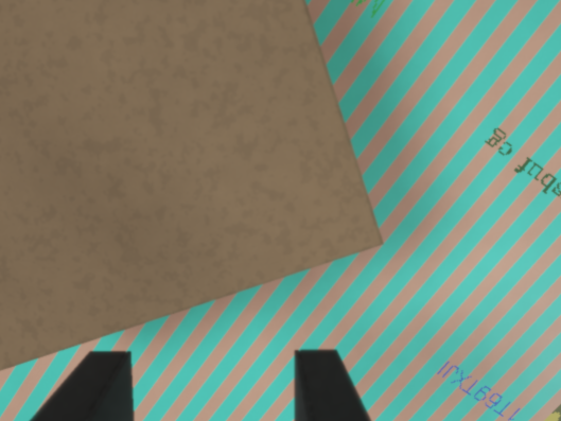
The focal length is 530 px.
camera to the spot at x=104, y=22 longer than camera to the spot at x=18, y=407? True or false?
false
Is the spot at x=230, y=347 nearer to the point the photo was taken from than the spot at x=62, y=42? True or false?
false
What is the distance between the camera and the box seen at x=99, y=127 (mm)?
roughly 123 mm
Find the distance between the spot at x=540, y=406 and the camera. I need it in mm.
roughly 214 mm
Depth of the spot at x=193, y=77 from the viewer (mm)?
roughly 120 mm
What distance separates the spot at x=535, y=248 from the camera (mm)?
roughly 196 mm
